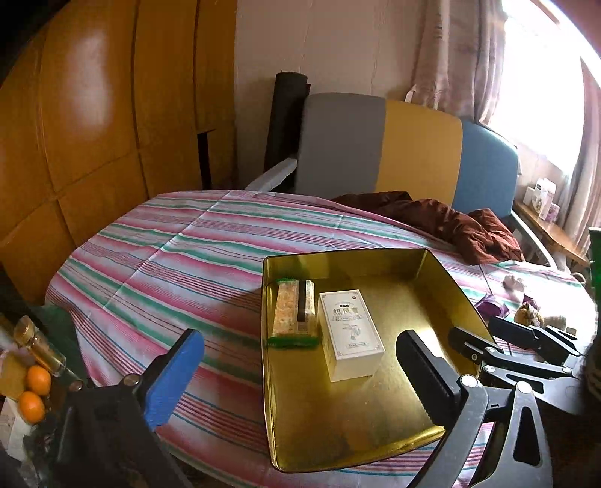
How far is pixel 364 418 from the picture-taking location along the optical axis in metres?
0.197

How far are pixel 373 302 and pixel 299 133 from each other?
3.116ft

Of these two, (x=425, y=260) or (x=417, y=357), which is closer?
(x=417, y=357)

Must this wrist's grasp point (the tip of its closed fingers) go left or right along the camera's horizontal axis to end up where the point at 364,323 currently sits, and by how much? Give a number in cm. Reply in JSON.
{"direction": "right", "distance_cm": 7.1}

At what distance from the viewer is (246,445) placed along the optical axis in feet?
0.572

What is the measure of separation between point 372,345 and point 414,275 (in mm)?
219

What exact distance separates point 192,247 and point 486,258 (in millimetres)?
635

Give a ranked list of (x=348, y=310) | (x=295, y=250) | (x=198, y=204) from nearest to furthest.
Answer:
1. (x=348, y=310)
2. (x=295, y=250)
3. (x=198, y=204)

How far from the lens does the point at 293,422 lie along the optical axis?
0.197 metres

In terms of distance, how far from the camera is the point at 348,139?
0.909 metres

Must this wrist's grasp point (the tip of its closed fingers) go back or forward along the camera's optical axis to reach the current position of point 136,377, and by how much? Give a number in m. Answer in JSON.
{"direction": "back", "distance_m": 0.068}

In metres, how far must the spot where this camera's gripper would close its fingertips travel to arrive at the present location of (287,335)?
0.145

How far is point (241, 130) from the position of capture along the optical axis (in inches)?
49.48

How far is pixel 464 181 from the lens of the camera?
0.806 metres

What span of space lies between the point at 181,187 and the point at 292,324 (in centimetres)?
97.0

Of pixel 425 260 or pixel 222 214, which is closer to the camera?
pixel 425 260

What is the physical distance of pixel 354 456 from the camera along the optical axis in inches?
6.46

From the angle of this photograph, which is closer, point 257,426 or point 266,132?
point 257,426

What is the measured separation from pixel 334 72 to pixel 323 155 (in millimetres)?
549

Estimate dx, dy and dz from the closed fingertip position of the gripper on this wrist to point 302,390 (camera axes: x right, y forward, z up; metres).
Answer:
(0.005, 0.096, -0.105)

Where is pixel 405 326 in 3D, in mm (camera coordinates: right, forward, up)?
(150, 294, -89)

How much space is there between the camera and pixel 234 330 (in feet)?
0.950

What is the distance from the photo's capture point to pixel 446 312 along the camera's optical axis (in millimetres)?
302

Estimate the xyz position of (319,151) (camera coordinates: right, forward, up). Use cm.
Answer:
(9.4, 96.8, 51.2)

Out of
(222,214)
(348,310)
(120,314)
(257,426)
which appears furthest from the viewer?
(222,214)

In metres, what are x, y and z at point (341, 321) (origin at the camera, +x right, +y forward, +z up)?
(0.046, 0.240, -0.062)

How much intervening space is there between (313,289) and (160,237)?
376 millimetres
